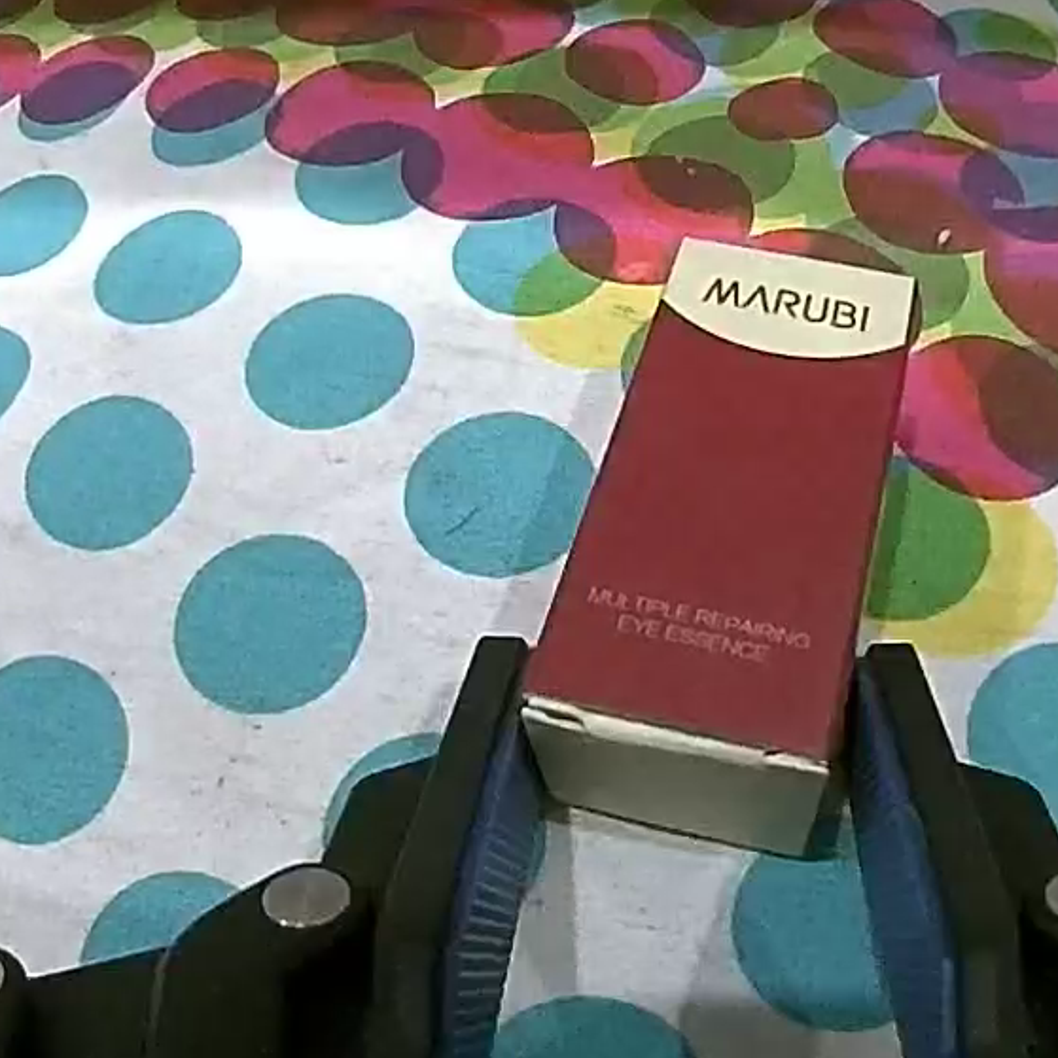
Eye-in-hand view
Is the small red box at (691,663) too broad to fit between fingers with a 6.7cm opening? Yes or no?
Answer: no
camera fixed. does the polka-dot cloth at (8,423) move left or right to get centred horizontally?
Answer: right
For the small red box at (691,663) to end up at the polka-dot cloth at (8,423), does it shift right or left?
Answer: left
